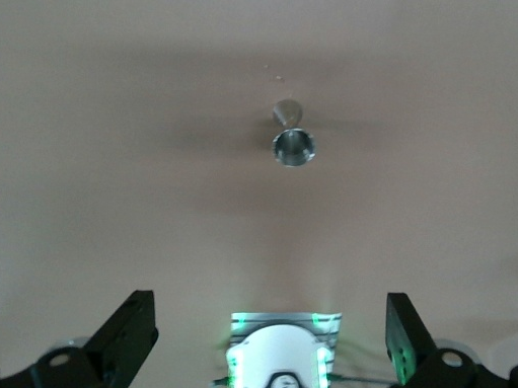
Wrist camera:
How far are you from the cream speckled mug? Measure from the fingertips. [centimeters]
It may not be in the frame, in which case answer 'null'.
null
